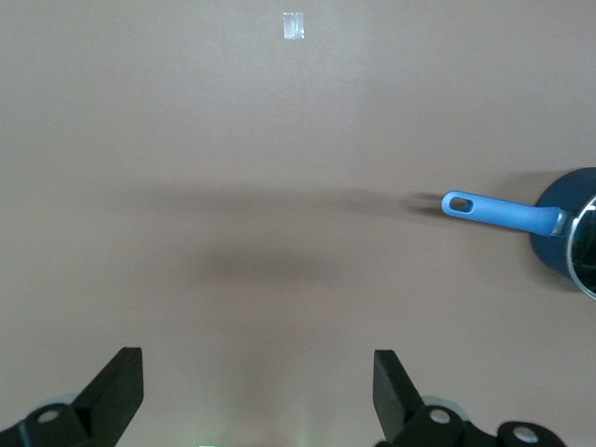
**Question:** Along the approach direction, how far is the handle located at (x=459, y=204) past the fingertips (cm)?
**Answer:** about 29.1 centimetres

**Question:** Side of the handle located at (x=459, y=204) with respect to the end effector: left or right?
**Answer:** right

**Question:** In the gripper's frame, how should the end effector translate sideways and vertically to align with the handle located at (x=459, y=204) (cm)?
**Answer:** right by 21.2 centimetres / up by 4.1 centimetres

